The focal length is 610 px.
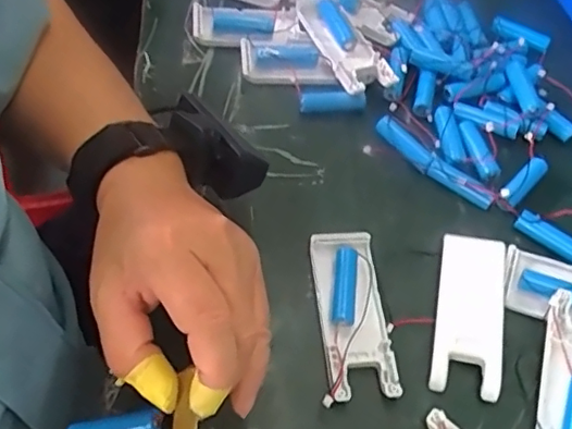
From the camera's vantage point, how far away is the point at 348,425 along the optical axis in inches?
13.52

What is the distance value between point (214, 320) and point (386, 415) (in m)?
0.152

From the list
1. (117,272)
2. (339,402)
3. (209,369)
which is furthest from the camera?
(339,402)

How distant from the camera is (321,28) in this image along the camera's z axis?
0.488 metres

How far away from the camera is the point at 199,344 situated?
248 millimetres

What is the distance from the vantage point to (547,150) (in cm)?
46.7

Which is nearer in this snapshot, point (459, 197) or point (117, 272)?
point (117, 272)

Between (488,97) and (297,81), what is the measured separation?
0.488 ft

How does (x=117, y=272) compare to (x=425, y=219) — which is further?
(x=425, y=219)

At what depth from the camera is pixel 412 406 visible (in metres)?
0.352

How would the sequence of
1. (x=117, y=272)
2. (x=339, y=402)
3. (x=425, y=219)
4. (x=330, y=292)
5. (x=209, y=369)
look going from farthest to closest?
1. (x=425, y=219)
2. (x=330, y=292)
3. (x=339, y=402)
4. (x=117, y=272)
5. (x=209, y=369)

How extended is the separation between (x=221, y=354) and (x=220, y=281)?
0.031 meters

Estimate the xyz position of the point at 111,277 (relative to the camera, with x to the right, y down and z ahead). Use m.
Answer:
(-0.080, 0.029, 0.279)

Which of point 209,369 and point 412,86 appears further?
point 412,86

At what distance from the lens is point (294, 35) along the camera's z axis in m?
0.489

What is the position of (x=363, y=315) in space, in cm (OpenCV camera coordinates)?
(4.7, 6.1, 37.1)

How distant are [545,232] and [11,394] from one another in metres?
0.339

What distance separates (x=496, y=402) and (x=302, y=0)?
0.343 meters

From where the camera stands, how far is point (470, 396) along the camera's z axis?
14.15 inches

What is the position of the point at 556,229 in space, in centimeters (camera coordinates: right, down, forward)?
(18.2, 1.0, 40.9)

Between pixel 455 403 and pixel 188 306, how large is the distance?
190 millimetres

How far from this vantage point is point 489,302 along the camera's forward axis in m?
0.376

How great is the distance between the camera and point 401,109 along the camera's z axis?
47.1 centimetres
